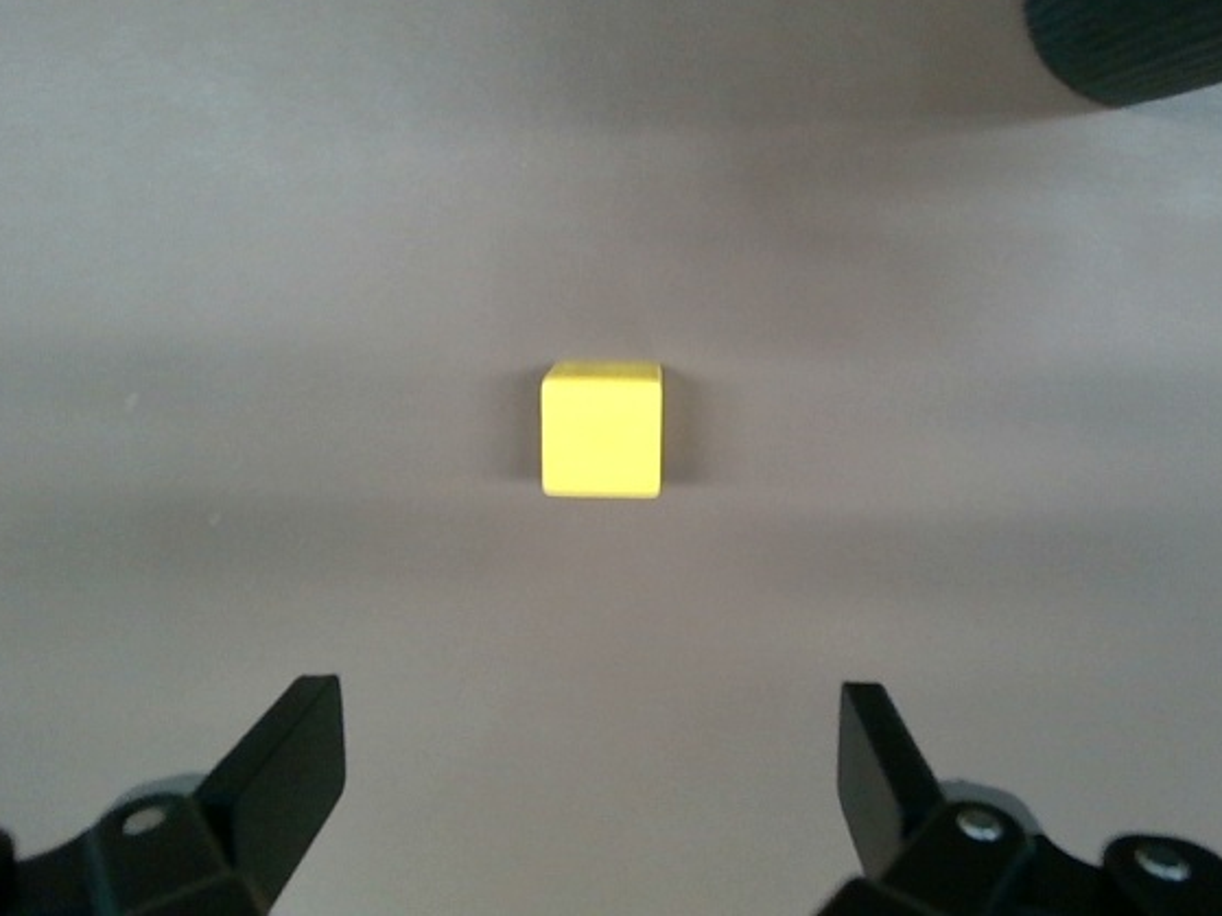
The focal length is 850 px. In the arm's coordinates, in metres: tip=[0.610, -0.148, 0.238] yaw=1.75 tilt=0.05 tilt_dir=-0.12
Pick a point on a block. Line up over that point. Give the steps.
Block: pixel (602, 429)
Where the gripper would land: (631, 462)
Error right in the image ≈ -0.012 m
Error up in the image ≈ 0.014 m
Image right, in the arm's axes = (cos(yaw), sin(yaw)) = (cos(1.75), sin(1.75)) = (-0.178, 0.984)
Image up, in the arm's axes = (-sin(yaw), cos(yaw)) = (-0.984, -0.178)
Move = error right * image right + error up * image up = -0.012 * (-0.178, 0.984) + 0.014 * (-0.984, -0.178) = (-0.012, -0.014) m
Goal = tip + move = (0.610, -0.148) + (-0.012, -0.014) = (0.598, -0.162) m
Length of the move = sqrt((-0.012)^2 + (-0.014)^2) = 0.018 m
Lined up before moving (within 0.02 m)? 0.018 < 0.02, so yes
